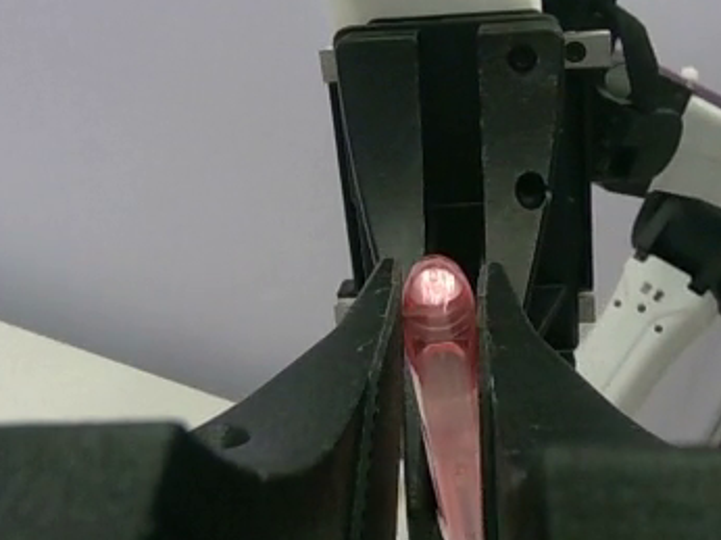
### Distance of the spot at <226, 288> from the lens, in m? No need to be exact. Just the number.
0.86

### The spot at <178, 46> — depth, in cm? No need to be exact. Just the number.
78

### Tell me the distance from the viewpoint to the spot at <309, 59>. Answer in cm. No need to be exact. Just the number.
77

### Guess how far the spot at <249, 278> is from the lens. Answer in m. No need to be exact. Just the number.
0.85

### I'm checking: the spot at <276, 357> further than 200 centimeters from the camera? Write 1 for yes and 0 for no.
0

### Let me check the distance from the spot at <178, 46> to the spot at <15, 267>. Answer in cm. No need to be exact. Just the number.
28

